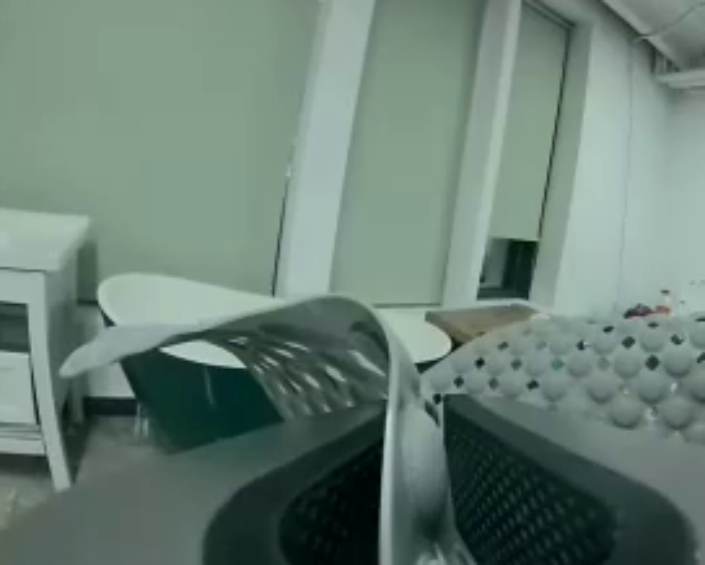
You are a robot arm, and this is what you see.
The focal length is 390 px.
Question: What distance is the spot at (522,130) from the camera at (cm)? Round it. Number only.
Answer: 227

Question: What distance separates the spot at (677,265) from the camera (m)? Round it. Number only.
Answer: 2.76

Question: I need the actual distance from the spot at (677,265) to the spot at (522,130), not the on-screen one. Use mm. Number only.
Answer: 2049

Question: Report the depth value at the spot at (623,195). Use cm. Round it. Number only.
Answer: 259

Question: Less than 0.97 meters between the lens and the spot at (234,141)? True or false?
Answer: False.

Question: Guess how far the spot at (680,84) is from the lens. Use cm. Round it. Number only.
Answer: 236

